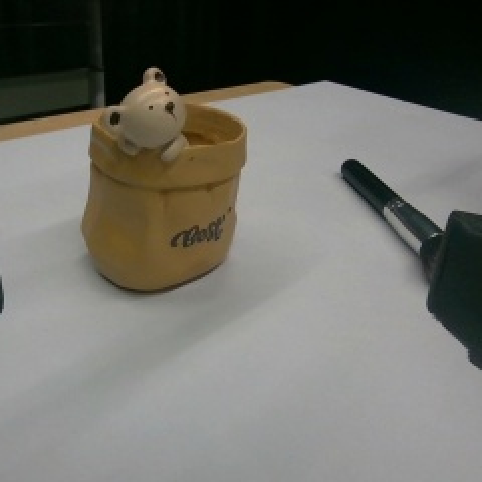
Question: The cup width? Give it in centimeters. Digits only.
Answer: 7.3

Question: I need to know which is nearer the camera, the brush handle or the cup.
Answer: cup

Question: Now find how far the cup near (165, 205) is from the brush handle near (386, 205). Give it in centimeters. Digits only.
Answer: 18.0

